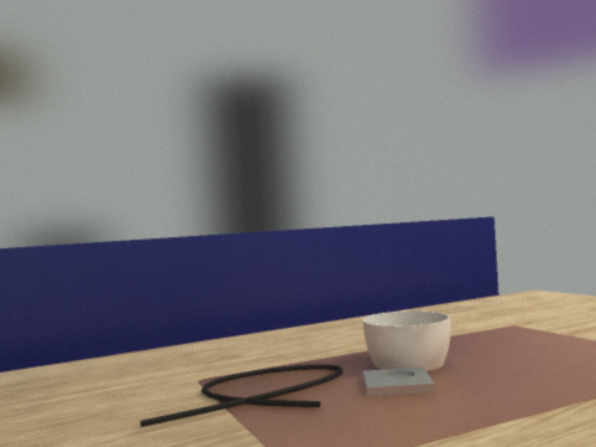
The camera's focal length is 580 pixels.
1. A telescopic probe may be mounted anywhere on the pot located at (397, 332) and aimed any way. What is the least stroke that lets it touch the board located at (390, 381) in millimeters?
11mm
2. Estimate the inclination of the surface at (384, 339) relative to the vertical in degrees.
5 deg
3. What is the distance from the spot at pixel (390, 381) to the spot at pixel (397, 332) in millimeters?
71mm
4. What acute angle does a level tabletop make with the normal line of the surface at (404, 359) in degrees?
16 deg
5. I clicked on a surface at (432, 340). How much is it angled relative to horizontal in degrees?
83 deg
